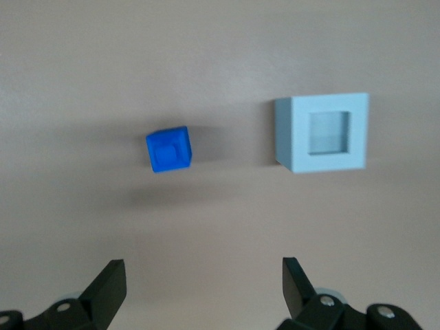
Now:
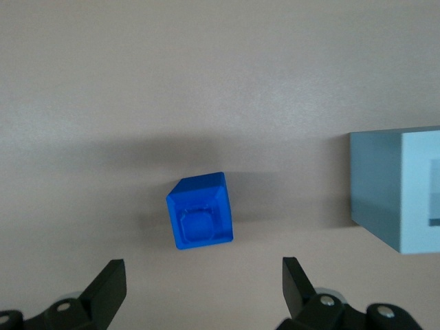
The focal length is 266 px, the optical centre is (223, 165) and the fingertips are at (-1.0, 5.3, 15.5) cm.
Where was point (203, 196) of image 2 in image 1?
[170, 137]
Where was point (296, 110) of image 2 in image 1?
[237, 82]
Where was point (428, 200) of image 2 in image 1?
[308, 140]
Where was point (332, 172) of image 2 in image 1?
[262, 127]
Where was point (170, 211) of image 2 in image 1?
[148, 146]
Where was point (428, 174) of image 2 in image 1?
[308, 124]
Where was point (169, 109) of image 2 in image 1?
[146, 80]
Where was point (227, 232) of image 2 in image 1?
[186, 161]
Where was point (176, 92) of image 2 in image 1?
[151, 67]
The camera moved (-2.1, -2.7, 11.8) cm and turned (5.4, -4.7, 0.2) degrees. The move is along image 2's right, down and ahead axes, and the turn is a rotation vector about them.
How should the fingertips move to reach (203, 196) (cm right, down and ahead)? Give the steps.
In image 1: (170, 137)
Lens distortion: small
With the camera's turn undone = (170, 137) rotated by (-5.4, 4.7, -0.2) degrees = (193, 163)
Disparity in y = 163 - 196 = -33 px
Pixels from centre = 163 - 165 = -2 px
Depth = (focal length × move down - pixels from centre × move ahead) / disparity = (266 × (-2.7) - (-2) × 11.8) / (-33) = (-718.2 - (-23.6)) / (-33) = -694.6 / (-33) = 21.0 cm
Right of the camera = (x - centre x) × depth / focal length = (203 - 223) × 21.0 / 266 = -1.6 cm
Down from the camera = (y - centre y) × depth / focal length = (196 - 165) × 21.0 / 266 = 2.4 cm
Offset = (right, down, depth) - fingertips = (-1.6, 2.4, 21.0) - (-1.0, 5.3, 15.5) = (-0.6, -2.9, 5.5) cm
Between the fingers? no
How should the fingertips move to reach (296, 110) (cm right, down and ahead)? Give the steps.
In image 1: (237, 82)
Lens distortion: small
With the camera's turn undone = (237, 82) rotated by (-5.4, 4.7, -0.2) degrees = (258, 108)
Disparity in x = 258 - 296 = -38 px
Pixels from centre = 258 - 223 = 35 px
Depth = (focal length × move right - pixels from centre × move ahead) / disparity = (266 × (-2.1) - 35 × 11.8) / (-38) = (-558.6 - 413) / (-38) = -971.6 / (-38) = 25.6 cm
Right of the camera = (x - centre x) × depth / focal length = (296 - 223) × 25.6 / 266 = 7.0 cm
Down from the camera = (y - centre y) × depth / focal length = (110 - 165) × 25.6 / 266 = -5.3 cm
Offset = (right, down, depth) - fingertips = (7.0, -5.3, 25.6) - (-1.0, 5.3, 15.5) = (8.0, -10.6, 10.1) cm
Between the fingers? no
